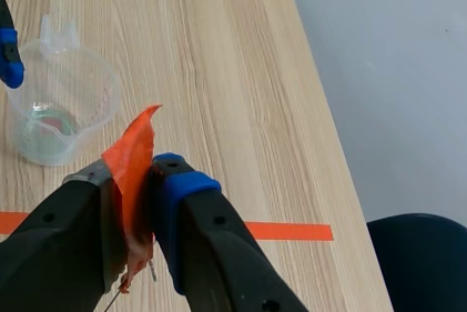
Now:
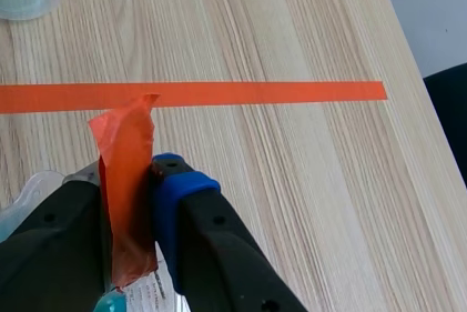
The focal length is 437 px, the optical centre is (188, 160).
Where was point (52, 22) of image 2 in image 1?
[74, 167]
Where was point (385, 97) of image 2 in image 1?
[331, 238]
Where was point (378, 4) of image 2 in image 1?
[334, 160]
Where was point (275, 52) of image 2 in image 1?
[242, 197]
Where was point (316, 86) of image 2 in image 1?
[273, 226]
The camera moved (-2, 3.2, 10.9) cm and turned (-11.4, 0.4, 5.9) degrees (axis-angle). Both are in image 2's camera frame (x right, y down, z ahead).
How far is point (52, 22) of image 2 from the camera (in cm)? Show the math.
In image 1: (74, 167)
Lens distortion: small
Without the rotation = (74, 167) rotated by (11.4, -0.4, -5.9) degrees = (66, 91)
Shift in y = 91 - 22 = 69 px
Pixels from centre = 91 - 160 = -69 px
Depth = (focal length * move down - pixels from centre * move ahead) / shift = (437 * 3.2 - (-69) * 10.9) / 69 = (1398.4 - (-752.1)) / 69 = 2150.5 / 69 = 31.2 cm
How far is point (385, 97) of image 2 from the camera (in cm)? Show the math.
In image 1: (331, 238)
Lens distortion: small
Without the rotation = (331, 238) rotated by (11.4, -0.4, -5.9) degrees = (329, 136)
Shift in x = 329 - 385 = -56 px
Pixels from centre = 329 - 188 = 141 px
Depth = (focal length * move right - pixels from centre * move ahead) / shift = (437 * (-2) - 141 * 10.9) / (-56) = (-874 - 1536.9) / (-56) = -2410.9 / (-56) = 43.1 cm
